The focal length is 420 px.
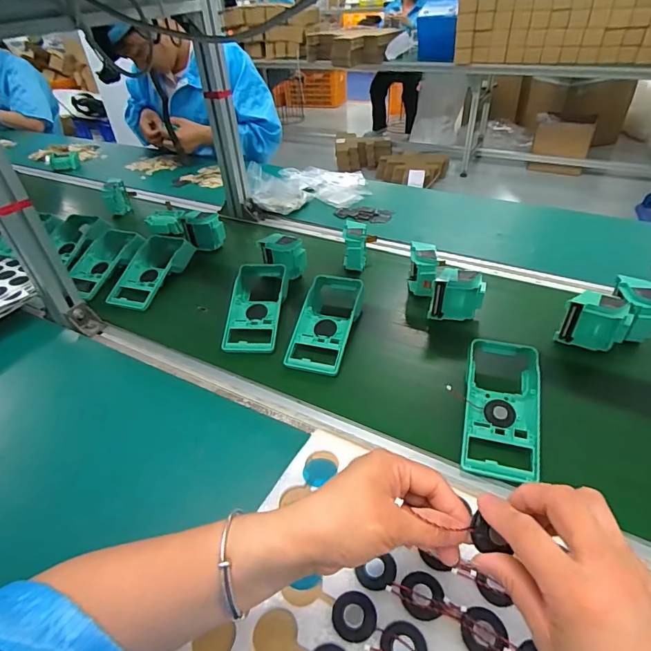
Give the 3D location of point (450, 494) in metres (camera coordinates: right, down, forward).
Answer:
(0.084, 0.114, 0.284)

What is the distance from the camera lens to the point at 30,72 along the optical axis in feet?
7.028

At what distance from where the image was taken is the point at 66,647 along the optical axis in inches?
9.46

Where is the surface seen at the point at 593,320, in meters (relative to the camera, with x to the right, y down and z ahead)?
(0.383, -0.007, 0.602)

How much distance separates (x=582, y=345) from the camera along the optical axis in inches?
24.29

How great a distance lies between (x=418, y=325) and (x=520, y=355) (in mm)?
165

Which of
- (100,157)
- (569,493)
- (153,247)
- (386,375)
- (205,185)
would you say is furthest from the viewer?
(100,157)

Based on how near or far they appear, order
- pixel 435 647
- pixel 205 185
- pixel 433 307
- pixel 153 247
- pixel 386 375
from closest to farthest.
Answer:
pixel 435 647 < pixel 386 375 < pixel 433 307 < pixel 153 247 < pixel 205 185

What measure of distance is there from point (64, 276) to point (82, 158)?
1103 mm

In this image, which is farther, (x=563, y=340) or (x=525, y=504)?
(x=563, y=340)

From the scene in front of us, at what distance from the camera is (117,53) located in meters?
1.229

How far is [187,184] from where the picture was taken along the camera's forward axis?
125.9 cm

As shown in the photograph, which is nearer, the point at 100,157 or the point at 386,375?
the point at 386,375

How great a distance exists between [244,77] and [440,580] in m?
1.441

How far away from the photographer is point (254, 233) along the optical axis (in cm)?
107.4

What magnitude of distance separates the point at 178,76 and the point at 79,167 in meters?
0.495

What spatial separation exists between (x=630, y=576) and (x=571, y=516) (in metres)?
0.034

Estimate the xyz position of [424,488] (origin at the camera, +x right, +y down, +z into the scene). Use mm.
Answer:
(66, 110, 282)

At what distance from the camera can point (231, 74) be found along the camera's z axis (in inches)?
51.15

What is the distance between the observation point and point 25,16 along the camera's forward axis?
59.3 centimetres

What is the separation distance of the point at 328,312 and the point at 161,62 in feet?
3.548

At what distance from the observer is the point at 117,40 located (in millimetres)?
1126

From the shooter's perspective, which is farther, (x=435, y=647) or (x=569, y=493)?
(x=435, y=647)
